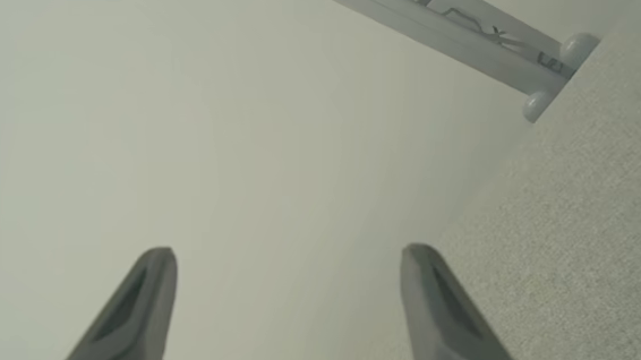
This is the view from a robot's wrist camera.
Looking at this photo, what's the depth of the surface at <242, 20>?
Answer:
roughly 0.641 metres
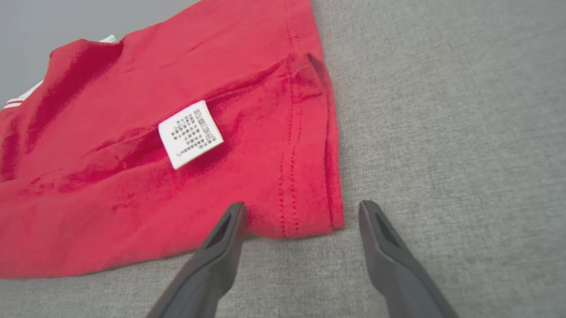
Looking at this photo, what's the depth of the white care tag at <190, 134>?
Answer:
roughly 0.129 metres
